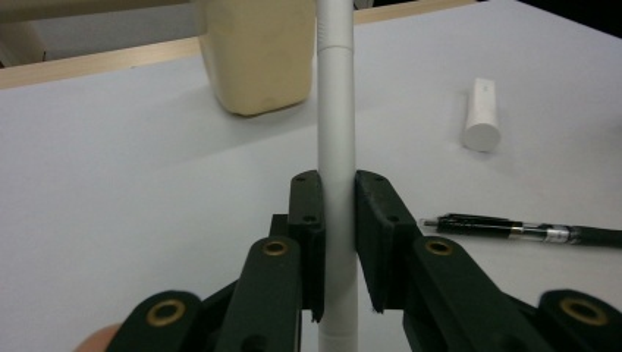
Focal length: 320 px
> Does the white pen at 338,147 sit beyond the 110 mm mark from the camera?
No
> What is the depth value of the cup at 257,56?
Looks like 237 mm.
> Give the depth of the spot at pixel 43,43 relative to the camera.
Maybe 1795 mm.
